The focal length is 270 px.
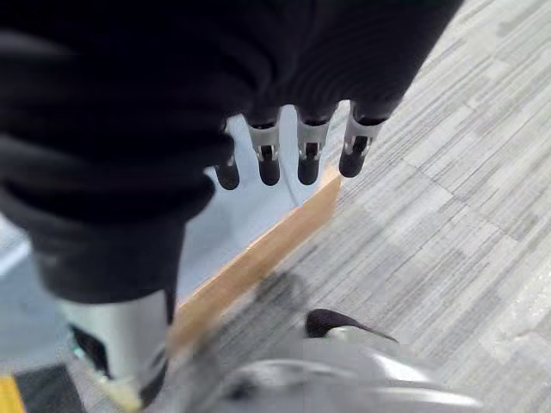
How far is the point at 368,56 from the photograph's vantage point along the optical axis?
2.78 inches

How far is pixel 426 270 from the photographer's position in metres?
0.575

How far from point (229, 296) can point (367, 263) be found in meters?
0.309

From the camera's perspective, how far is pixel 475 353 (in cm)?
53.1

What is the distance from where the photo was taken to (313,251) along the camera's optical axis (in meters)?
0.613

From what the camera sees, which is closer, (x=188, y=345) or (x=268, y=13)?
(x=268, y=13)

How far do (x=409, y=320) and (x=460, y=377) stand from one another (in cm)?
13.5

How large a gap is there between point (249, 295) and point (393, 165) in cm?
47.4

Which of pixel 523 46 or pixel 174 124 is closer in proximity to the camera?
pixel 174 124

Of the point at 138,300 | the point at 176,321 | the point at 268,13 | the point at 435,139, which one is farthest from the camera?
the point at 435,139

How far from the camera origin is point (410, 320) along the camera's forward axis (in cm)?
55.1

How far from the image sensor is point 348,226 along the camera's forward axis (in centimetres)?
62.6

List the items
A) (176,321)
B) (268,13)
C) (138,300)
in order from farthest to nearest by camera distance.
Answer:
(176,321) > (138,300) > (268,13)

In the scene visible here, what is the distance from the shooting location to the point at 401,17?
6.0cm

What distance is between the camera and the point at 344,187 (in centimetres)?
65.9

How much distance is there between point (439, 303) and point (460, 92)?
0.577 meters

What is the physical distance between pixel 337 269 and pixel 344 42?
0.572 meters

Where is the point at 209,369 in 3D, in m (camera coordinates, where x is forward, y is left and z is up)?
(0.555, 0.108, -0.308)

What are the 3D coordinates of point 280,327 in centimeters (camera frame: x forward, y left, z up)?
(57.2, -3.8, -22.8)

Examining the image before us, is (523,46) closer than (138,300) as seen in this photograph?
No

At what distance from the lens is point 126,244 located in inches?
2.37

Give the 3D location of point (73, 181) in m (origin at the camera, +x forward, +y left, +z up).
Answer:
(0.050, 0.035, 0.007)

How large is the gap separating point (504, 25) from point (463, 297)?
2.875ft
